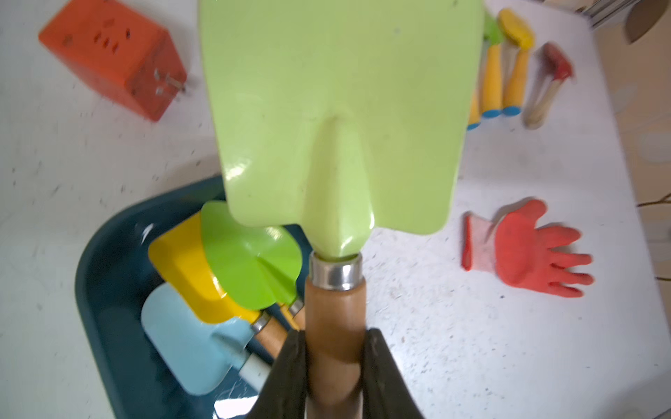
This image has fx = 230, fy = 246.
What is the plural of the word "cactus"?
Cacti or cactuses
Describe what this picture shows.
A gripper holds a pale green shovel by its wooden handle above a white surface with a dark bin of colorful shovels, a red glove, a red box-like object and some small tools.
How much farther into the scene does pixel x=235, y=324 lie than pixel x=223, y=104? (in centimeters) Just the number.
14.7
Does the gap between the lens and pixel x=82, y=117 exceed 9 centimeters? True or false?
true
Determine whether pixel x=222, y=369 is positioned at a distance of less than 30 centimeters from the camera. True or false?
true
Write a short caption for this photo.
Gripper holding a pale green shovel
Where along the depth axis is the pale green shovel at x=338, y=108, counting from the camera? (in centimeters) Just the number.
6.7
